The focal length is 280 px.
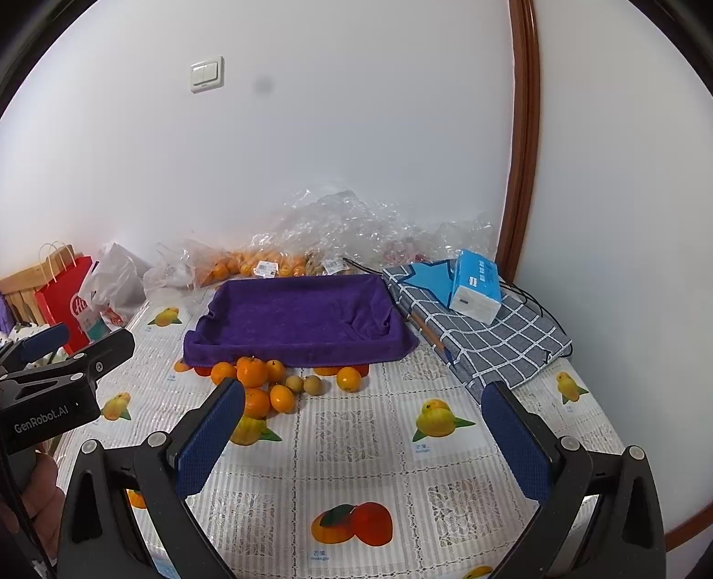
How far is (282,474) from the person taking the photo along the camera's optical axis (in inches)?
10.10

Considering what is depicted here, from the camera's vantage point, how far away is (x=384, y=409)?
344 mm

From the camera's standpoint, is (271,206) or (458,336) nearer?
(458,336)

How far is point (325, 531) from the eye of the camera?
0.201m

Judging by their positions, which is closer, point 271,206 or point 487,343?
point 487,343

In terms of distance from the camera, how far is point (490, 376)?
34.3 centimetres

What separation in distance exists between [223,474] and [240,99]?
72.9cm

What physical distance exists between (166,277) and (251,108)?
427 mm

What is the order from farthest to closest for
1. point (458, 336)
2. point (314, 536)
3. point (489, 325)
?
point (489, 325) > point (458, 336) > point (314, 536)

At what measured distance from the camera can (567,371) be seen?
37.5 cm

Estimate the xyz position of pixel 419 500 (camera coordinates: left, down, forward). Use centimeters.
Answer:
(-6.6, 22.4, 23.1)

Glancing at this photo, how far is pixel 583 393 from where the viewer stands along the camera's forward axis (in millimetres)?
326

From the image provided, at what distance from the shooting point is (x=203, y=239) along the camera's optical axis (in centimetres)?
68.0

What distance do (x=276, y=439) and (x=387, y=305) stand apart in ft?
0.936

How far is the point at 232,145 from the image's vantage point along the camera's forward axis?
1.868 feet

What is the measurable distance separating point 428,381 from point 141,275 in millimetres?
886

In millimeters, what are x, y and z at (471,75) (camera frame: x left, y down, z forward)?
(-282, -543, 507)

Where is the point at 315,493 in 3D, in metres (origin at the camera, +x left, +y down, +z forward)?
(0.045, 0.217, 0.239)

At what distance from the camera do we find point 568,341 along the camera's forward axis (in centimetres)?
38.8

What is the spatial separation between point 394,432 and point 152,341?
469 mm

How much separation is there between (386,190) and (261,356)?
0.488 meters

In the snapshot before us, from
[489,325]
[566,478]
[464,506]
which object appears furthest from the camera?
[489,325]

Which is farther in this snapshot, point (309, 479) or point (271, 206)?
point (271, 206)
